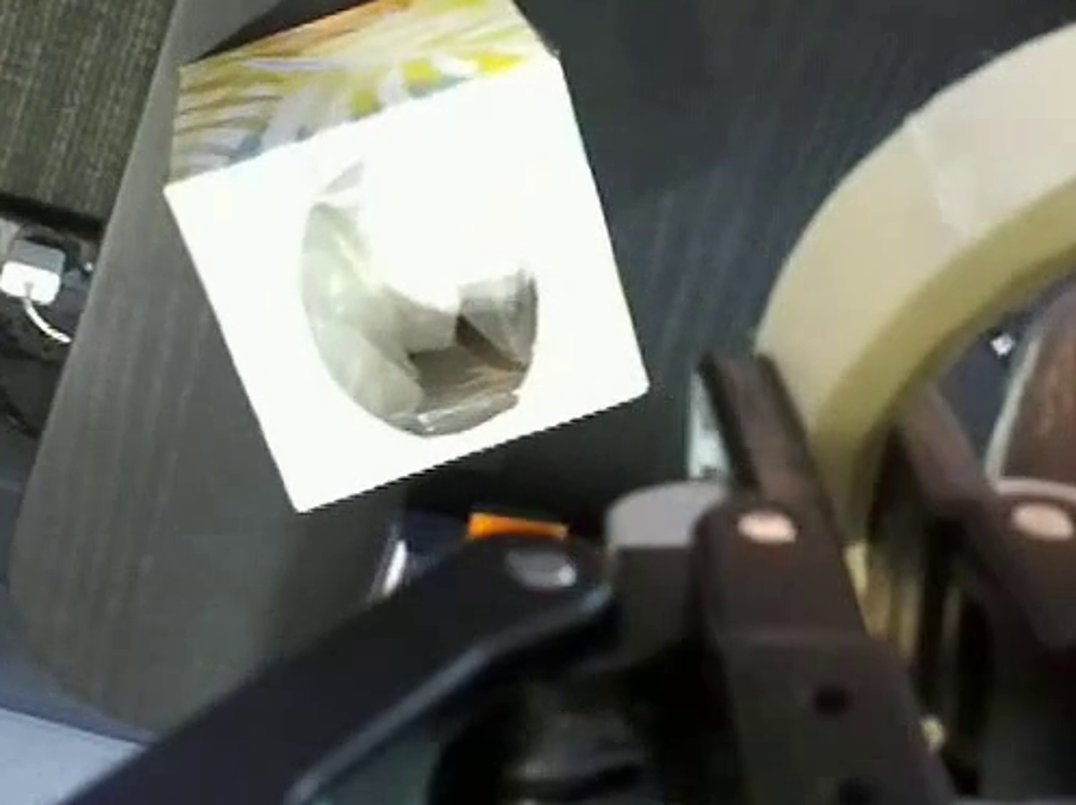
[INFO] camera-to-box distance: 18.2 in.
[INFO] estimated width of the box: 4.4 in.
